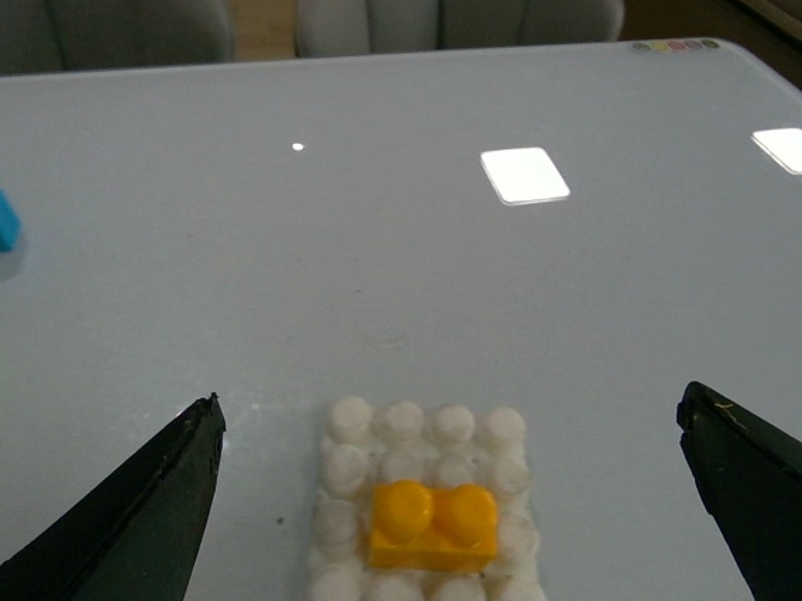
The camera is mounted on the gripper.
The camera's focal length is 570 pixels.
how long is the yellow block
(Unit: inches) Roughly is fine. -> 2
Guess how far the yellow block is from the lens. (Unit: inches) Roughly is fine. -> 11
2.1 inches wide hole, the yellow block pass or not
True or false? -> True.
